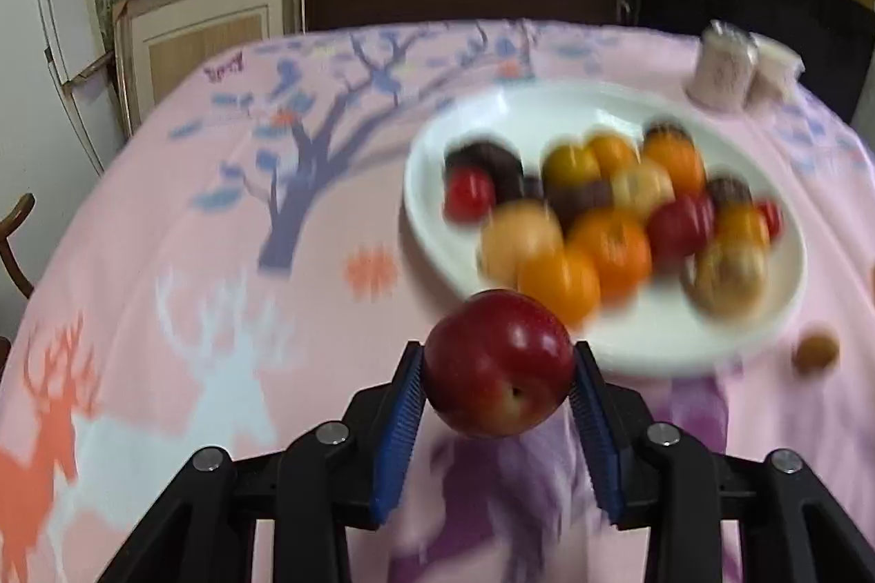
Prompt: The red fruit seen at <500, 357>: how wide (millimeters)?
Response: 39 mm.

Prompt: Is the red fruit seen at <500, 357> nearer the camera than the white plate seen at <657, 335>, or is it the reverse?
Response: The red fruit.

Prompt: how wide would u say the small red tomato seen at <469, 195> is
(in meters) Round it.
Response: 0.03 m.

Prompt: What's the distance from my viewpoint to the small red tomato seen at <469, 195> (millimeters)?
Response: 231 mm.

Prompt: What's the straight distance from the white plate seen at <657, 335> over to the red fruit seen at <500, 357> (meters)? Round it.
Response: 0.13 m.

